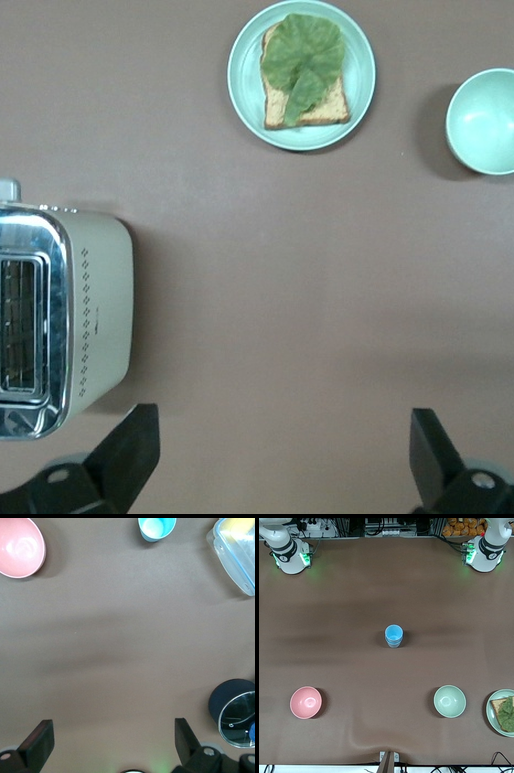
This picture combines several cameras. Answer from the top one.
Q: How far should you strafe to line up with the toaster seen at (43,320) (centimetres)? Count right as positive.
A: -27.1
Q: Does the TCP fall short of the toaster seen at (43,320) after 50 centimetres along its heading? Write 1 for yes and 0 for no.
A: 0
